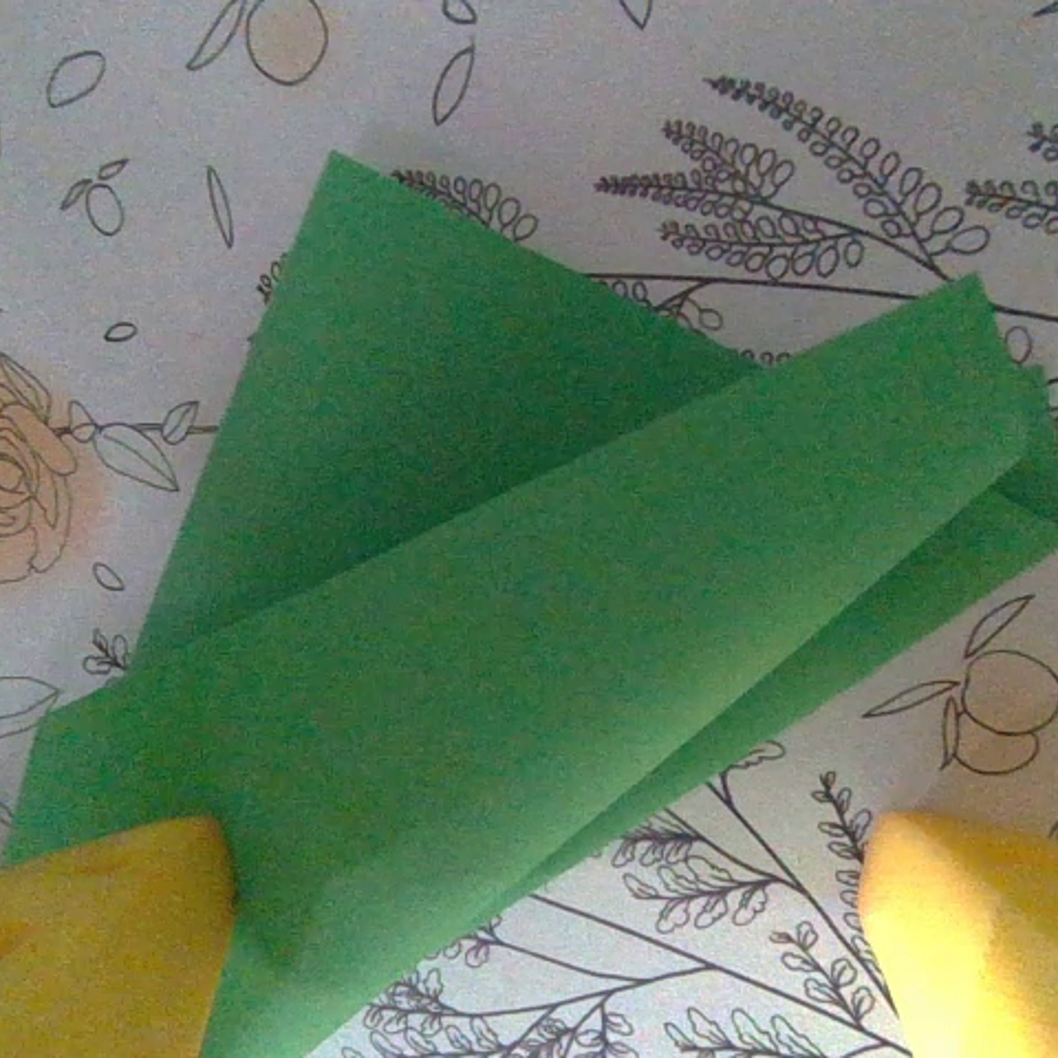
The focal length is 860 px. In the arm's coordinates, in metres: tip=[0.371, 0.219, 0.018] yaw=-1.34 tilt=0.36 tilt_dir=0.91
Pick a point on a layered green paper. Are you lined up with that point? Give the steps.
Layered green paper: at (521, 556)
Going straight down, the gripper lands at: (560, 844)
Offset right in the image: about -0.001 m
Offset up in the image: about 0.034 m
Image right, in the arm's axes = (cos(yaw), sin(yaw)) = (cos(-1.34), sin(-1.34)) = (0.229, -0.973)
Image up, in the arm's axes = (-sin(yaw), cos(yaw)) = (0.973, 0.229)
Move = offset right * image right + offset up * image up = -0.001 * (0.229, -0.973) + 0.034 * (0.973, 0.229) = (0.033, 0.009) m
Goal = tip + move = (0.371, 0.219) + (0.033, 0.009) = (0.404, 0.228) m
Length of the move = sqrt(0.033^2 + 0.009^2) = 0.034 m
Lined up (within 0.02 m)? 0.034 >= 0.02, so no
